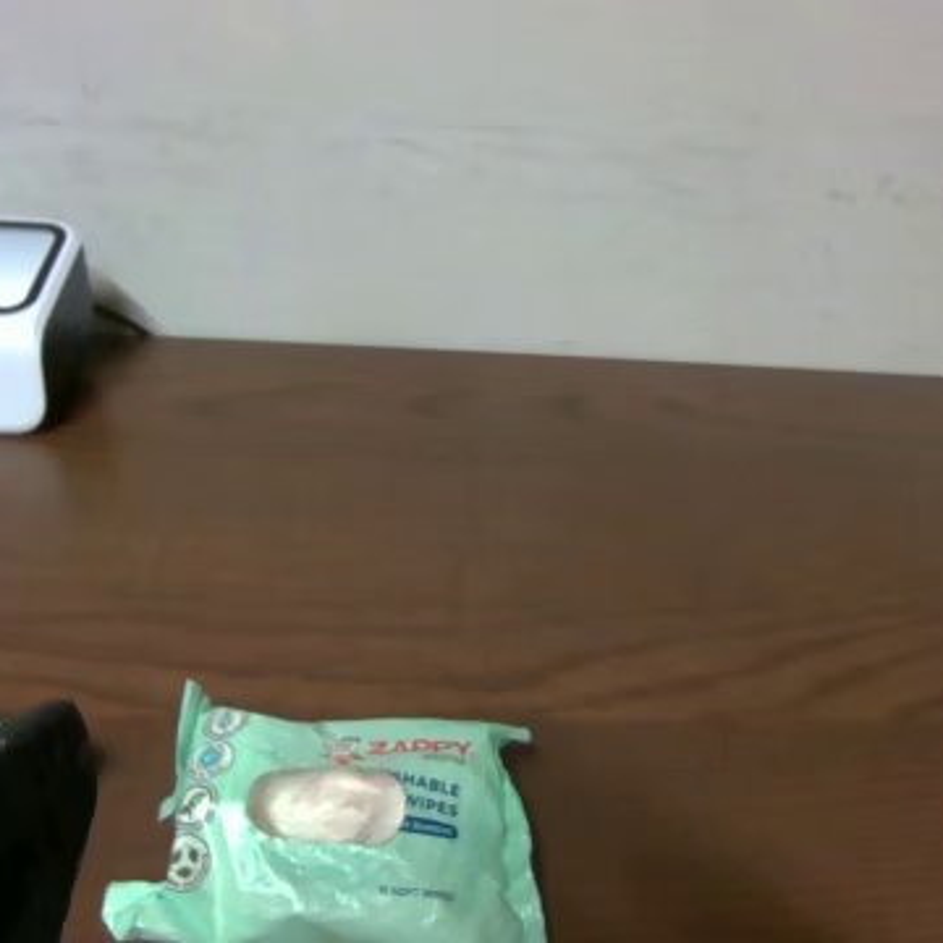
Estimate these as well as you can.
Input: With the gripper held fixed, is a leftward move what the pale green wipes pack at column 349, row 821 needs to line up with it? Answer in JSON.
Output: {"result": false}
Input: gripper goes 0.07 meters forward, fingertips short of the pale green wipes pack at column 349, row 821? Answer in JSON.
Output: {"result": true}
